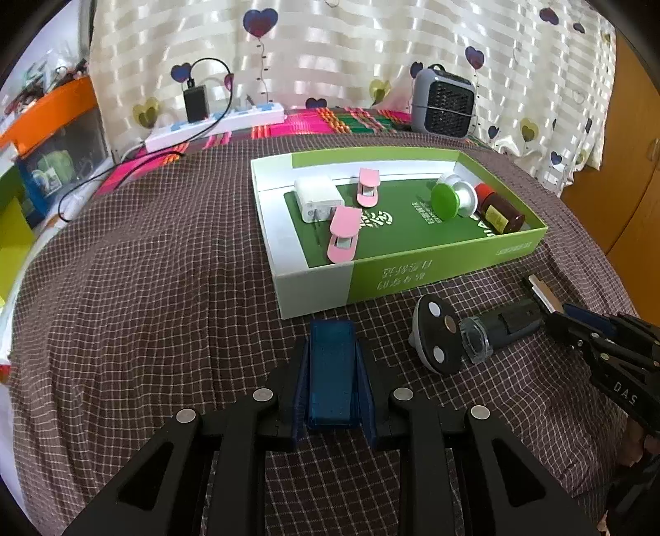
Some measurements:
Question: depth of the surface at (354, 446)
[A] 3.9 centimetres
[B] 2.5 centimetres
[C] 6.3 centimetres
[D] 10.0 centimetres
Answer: [D] 10.0 centimetres

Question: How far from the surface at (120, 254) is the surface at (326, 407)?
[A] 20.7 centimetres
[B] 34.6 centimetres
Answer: [A] 20.7 centimetres

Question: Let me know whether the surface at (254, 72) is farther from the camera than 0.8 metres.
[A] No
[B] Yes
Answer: [A] No

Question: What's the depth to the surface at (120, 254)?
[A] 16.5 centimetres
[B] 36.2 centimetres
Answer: [A] 16.5 centimetres

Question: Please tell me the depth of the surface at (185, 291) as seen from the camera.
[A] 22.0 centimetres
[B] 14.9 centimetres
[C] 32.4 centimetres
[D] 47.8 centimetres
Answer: [B] 14.9 centimetres

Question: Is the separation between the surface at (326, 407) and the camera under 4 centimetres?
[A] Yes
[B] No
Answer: [B] No

